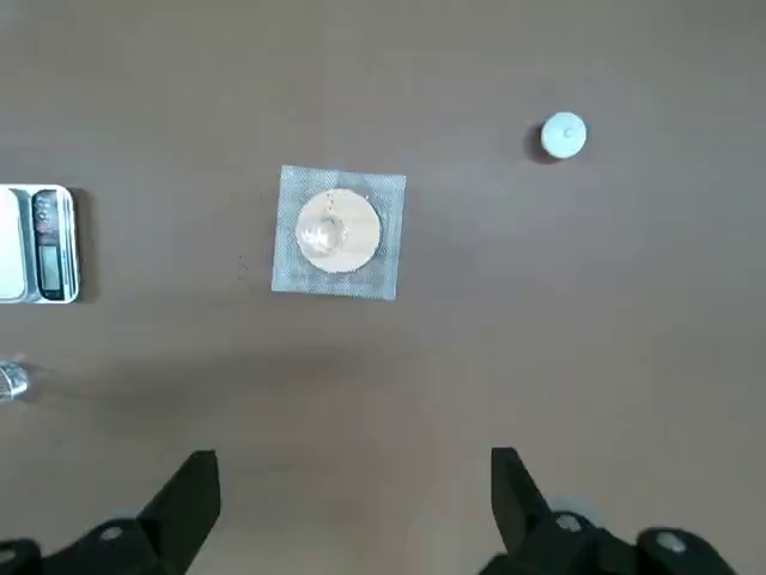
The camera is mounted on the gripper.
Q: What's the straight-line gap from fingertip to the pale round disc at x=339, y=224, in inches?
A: 12.9 inches
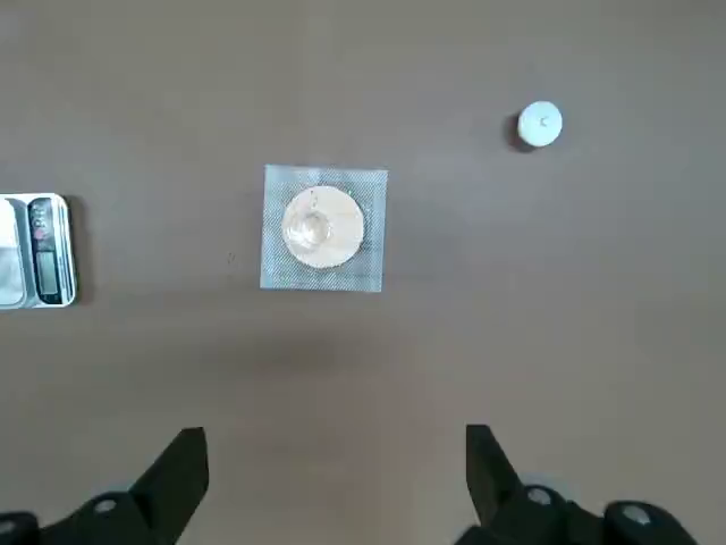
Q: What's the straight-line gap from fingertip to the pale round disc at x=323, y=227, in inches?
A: 12.1 inches
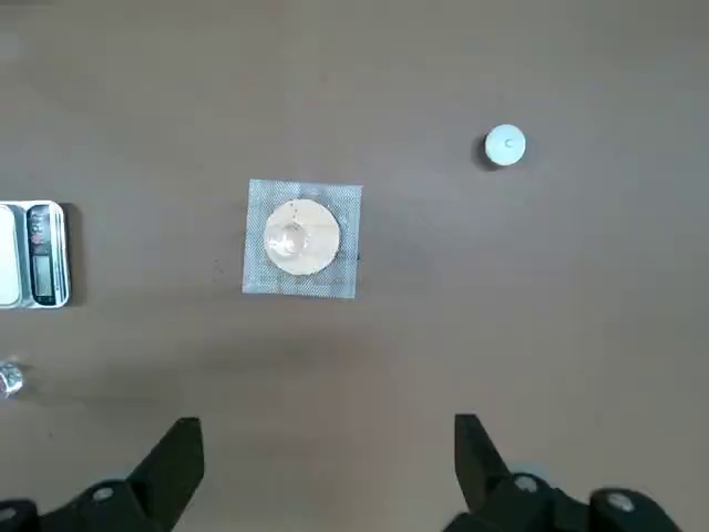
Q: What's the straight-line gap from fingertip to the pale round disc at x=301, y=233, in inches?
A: 13.0 inches
